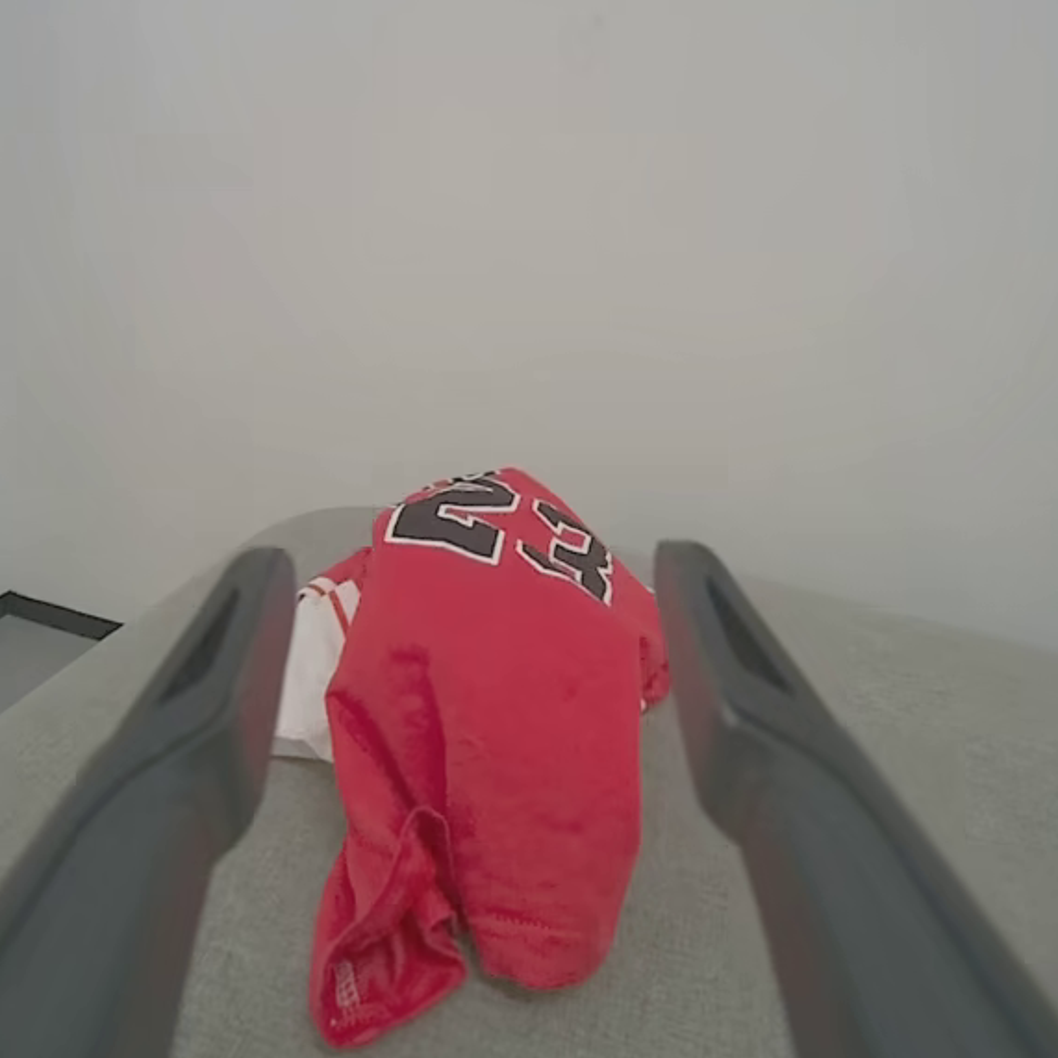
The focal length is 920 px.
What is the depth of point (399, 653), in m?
0.308
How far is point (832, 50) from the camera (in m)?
0.648
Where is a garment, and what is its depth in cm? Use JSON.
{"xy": [503, 673], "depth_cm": 28.9}
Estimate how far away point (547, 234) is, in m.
0.757
